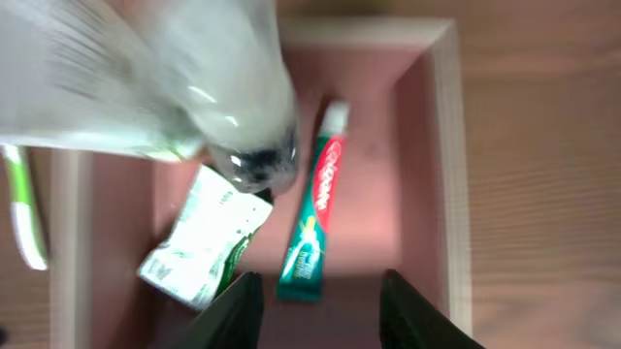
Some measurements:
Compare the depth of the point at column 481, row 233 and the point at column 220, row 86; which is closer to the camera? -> The point at column 220, row 86
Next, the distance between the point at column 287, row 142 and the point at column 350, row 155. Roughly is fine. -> Roughly 11 cm
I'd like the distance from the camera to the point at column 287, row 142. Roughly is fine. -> Roughly 14 cm
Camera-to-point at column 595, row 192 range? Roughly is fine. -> Roughly 26 cm
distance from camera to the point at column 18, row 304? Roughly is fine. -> Roughly 23 cm
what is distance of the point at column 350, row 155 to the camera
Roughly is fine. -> Roughly 25 cm
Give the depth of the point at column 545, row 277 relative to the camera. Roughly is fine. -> Roughly 25 cm
